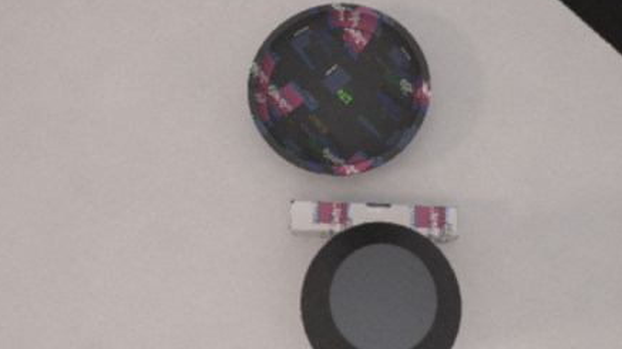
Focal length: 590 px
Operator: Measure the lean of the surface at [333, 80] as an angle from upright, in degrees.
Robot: 90
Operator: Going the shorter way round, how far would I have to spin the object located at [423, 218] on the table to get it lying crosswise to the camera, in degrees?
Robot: 4
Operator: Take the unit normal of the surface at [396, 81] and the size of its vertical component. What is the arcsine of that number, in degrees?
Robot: 54
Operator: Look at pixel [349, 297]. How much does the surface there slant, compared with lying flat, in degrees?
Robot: 0
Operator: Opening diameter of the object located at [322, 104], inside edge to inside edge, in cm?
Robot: 9.9
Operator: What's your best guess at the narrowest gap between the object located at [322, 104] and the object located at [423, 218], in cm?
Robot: 1.5
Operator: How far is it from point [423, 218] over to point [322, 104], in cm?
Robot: 9.9
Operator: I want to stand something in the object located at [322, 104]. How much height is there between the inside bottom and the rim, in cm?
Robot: 2.6
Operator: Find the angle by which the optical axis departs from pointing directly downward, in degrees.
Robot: 14
